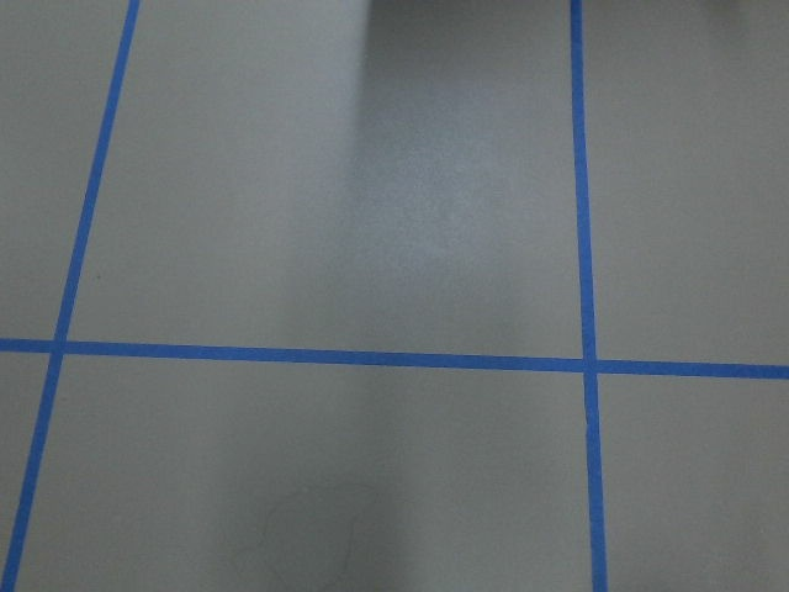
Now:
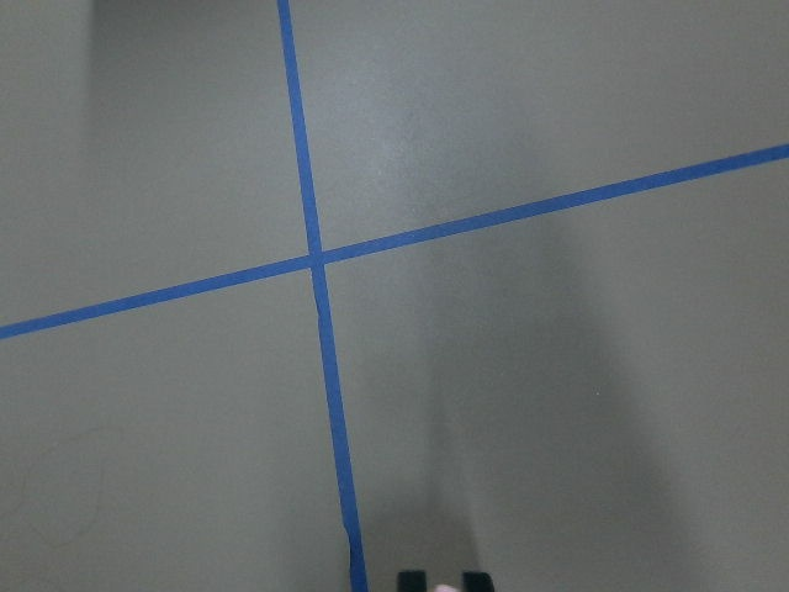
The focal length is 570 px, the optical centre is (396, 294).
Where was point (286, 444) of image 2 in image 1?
[545, 548]
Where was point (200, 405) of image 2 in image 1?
[459, 485]
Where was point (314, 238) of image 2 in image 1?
[590, 343]
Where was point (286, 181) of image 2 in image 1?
[565, 274]
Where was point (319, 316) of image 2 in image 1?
[588, 425]
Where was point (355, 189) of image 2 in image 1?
[635, 303]
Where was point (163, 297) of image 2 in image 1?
[427, 363]
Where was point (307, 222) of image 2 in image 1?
[583, 324]
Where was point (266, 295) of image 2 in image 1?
[536, 389]
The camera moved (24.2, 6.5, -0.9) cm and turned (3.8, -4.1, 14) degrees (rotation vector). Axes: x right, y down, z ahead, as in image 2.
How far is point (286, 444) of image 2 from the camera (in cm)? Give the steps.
Match in image 1: (545, 548)
Lens distortion: small
Without the rotation = (545, 548) rotated by (-3.8, 4.1, -14) degrees = (660, 550)
Parallax in x = 660 - 286 = 374 px
Pixels from centre = 660 - 396 = 264 px
Depth = (focal length * move right - pixels from centre * move ahead) / parallax = (570 * 24.2 - 264 * (-0.9)) / 374 = (13794 - (-237.6)) / 374 = 14031.6 / 374 = 37.5 cm
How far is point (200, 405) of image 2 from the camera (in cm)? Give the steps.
Match in image 1: (459, 485)
Lens distortion: small
Without the rotation = (459, 485) rotated by (-3.8, 4.1, -14) degrees = (553, 504)
Parallax in x = 553 - 200 = 353 px
Pixels from centre = 553 - 396 = 157 px
Depth = (focal length * move right - pixels from centre * move ahead) / parallax = (570 * 24.2 - 157 * (-0.9)) / 353 = (13794 - (-141.3)) / 353 = 13935.3 / 353 = 39.5 cm
